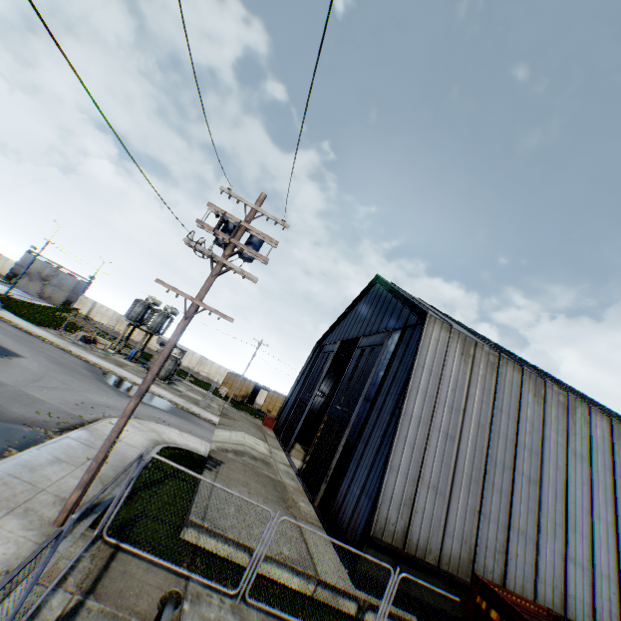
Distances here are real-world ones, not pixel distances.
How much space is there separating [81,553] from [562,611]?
17.0 metres

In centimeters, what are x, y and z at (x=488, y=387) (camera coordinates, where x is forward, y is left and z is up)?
(1527, -850, -366)

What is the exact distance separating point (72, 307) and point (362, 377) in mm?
49780

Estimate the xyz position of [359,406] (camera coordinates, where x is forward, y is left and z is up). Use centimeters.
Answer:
(1819, -278, -544)

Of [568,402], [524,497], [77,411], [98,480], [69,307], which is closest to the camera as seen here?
[98,480]

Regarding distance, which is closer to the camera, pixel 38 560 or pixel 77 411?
pixel 38 560

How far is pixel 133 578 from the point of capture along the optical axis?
7022 millimetres

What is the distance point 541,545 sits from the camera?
13.2m

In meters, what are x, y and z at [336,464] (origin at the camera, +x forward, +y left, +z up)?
(17.27, -1.41, -8.27)

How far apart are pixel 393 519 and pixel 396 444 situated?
257cm

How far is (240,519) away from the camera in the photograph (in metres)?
11.1

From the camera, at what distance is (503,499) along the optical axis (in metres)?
13.4

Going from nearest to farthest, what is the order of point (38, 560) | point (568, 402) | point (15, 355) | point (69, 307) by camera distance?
point (38, 560) → point (568, 402) → point (15, 355) → point (69, 307)

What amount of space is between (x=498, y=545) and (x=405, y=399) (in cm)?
649

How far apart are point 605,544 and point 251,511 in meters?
15.6

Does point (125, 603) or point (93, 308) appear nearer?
point (125, 603)

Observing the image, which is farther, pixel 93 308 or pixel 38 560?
pixel 93 308

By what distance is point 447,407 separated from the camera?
557 inches

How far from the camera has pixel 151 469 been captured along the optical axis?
12.4 m

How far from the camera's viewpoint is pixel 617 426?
17.0m

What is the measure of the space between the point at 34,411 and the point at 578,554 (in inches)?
915

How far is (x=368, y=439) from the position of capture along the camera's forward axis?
15516mm

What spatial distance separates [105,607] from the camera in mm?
6047
